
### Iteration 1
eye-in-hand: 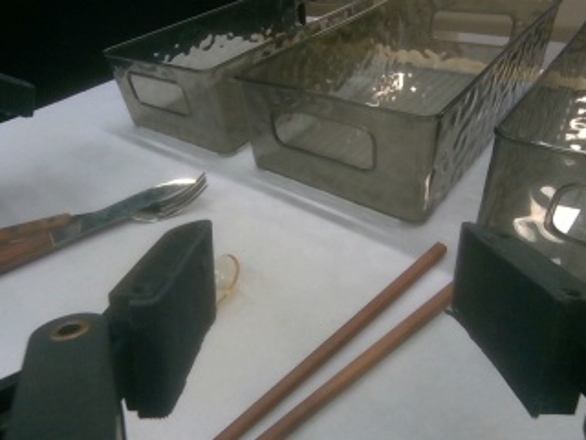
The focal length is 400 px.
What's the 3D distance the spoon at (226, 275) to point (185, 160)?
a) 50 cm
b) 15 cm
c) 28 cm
b
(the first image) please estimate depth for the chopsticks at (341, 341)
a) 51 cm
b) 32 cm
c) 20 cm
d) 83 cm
c
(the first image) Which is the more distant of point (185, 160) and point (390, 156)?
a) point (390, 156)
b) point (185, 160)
b

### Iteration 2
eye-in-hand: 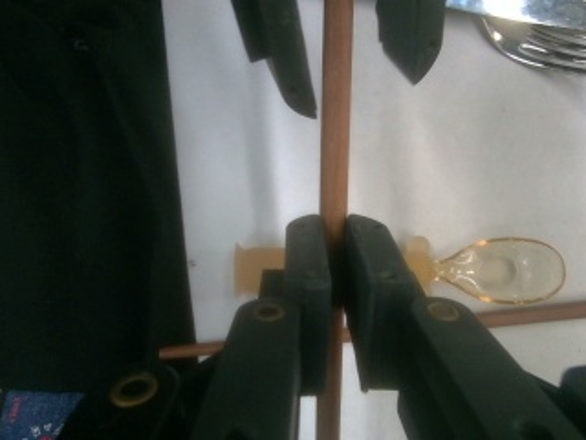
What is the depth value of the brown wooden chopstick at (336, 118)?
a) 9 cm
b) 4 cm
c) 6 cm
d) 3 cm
a
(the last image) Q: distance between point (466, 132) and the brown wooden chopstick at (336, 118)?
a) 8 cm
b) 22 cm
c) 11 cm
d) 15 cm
c

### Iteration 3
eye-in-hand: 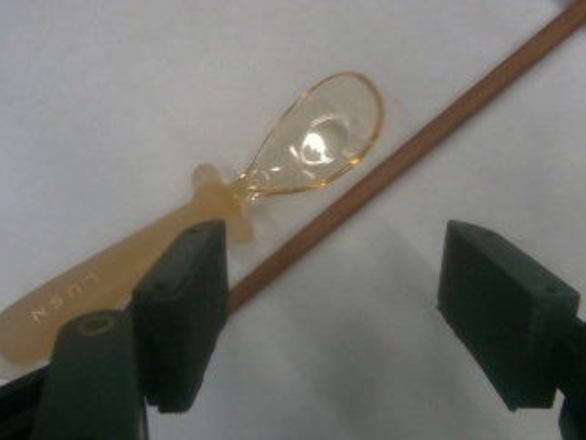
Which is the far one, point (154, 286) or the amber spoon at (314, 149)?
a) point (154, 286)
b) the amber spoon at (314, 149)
b
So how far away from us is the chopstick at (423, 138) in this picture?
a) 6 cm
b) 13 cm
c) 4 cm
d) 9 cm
b
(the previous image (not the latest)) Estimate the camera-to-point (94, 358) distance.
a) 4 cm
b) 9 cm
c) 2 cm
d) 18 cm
d
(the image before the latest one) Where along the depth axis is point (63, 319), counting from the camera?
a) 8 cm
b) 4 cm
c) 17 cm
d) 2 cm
c
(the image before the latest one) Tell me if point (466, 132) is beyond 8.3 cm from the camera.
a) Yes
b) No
a
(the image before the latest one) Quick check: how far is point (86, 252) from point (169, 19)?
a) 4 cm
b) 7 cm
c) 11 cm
c
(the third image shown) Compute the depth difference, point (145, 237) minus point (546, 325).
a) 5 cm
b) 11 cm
a
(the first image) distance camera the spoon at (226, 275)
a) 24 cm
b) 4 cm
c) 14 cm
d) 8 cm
a
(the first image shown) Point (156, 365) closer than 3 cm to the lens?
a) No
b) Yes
a
